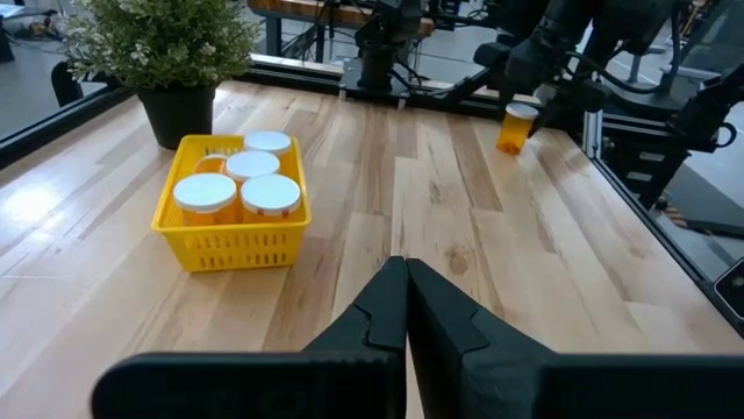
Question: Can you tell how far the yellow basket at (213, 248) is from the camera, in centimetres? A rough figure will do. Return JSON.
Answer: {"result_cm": 29}

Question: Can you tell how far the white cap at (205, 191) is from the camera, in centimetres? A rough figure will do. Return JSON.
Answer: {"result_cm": 29}

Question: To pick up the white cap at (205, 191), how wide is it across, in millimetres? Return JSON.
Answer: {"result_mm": 45}

